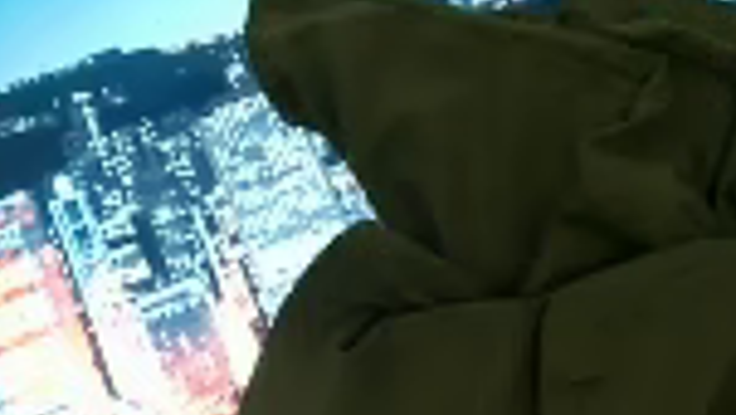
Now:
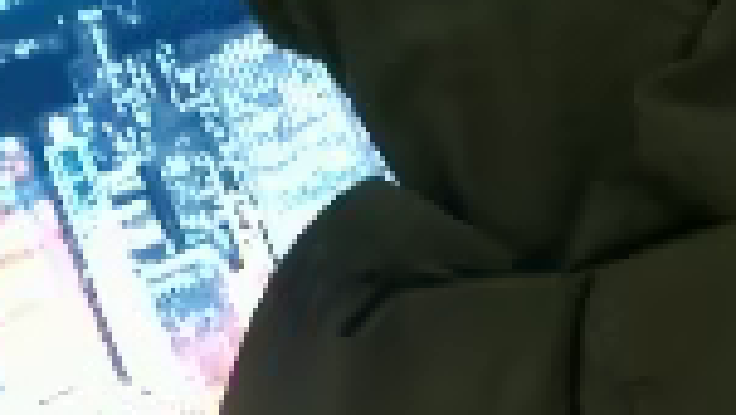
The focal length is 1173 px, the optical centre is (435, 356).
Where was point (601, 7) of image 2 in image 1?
[554, 89]
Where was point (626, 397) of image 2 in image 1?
[577, 395]
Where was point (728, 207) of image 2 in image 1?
[659, 243]
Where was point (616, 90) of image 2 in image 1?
[566, 153]
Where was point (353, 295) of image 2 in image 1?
[348, 321]
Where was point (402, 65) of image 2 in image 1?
[390, 136]
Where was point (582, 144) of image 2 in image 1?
[539, 196]
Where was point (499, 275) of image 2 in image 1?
[471, 303]
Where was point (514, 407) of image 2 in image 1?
[483, 407]
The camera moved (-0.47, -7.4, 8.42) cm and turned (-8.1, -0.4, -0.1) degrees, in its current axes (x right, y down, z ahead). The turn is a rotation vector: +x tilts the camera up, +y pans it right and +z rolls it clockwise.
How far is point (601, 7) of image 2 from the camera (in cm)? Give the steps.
Match in image 1: (554, 89)
Lens distortion: small
With the camera's turn undone = (554, 89) rotated by (8.1, 0.4, 0.1) degrees = (568, -93)
Disparity in y = -93 − 7 = -100 px
Pixels from centre = -93 − 356 = -449 px
Depth = (focal length × move down − pixels from centre × move ahead) ÷ disparity = (1173 × (-7.4) − (-449) × 8.42) ÷ (-100) = (-8680.2 − (-3780.58)) ÷ (-100) = -4899.62 ÷ (-100) = 49.0 cm
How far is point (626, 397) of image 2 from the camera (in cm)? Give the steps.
Match in image 1: (577, 395)
Lens distortion: small
With the camera's turn undone = (577, 395) rotated by (8.1, 0.4, 0.1) degrees = (586, 229)
Disparity in y = 229 − 397 = -168 px
Pixels from centre = 229 − 356 = -127 px
Depth = (focal length × move down − pixels from centre × move ahead) ÷ disparity = (1173 × (-7.4) − (-127) × 8.42) ÷ (-168) = (-8680.2 − (-1069.34)) ÷ (-168) = -7610.86 ÷ (-168) = 45.3 cm
